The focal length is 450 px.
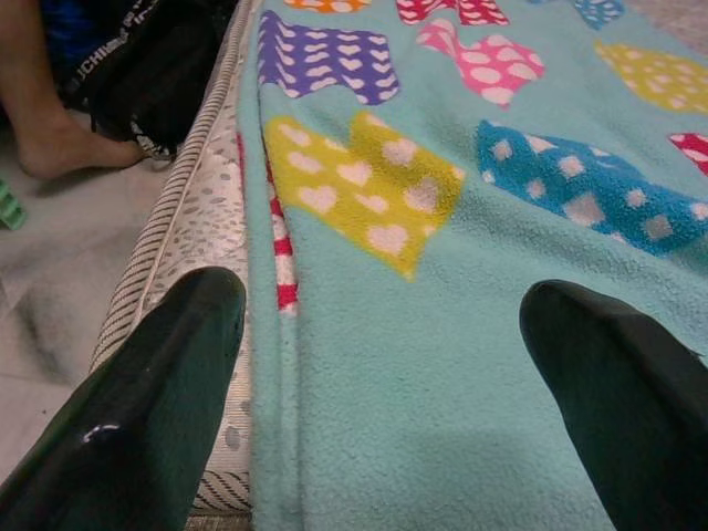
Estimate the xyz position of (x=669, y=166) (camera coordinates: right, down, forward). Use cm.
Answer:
(20.9, -6.7, 30.1)

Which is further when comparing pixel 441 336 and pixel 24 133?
pixel 24 133

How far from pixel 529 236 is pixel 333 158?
117 mm

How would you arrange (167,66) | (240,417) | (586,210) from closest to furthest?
(240,417), (586,210), (167,66)

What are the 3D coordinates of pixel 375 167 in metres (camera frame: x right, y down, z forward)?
(0.010, -0.057, 0.263)

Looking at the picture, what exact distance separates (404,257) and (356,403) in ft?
0.26

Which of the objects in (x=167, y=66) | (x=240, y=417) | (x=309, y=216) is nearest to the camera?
(x=240, y=417)

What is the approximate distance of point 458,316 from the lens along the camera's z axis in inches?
7.58

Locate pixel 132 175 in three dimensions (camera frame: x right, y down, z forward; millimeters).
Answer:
(-451, -181, 898)

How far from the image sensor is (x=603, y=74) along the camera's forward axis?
0.40 metres

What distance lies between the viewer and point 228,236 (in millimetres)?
221

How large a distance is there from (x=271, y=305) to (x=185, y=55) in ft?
2.94

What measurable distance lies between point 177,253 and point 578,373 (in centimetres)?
18.5

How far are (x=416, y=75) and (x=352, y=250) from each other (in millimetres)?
202

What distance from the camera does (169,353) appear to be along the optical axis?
2.61 inches

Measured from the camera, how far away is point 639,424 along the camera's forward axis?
6.5cm

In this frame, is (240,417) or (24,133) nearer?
(240,417)

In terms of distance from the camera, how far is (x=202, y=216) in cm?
23.3

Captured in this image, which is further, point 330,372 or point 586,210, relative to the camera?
point 586,210

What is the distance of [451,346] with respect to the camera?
0.18 metres

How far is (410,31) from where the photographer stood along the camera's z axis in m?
0.43

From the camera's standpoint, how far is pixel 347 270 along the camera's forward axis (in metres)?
0.20

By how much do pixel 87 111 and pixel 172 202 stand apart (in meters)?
0.96
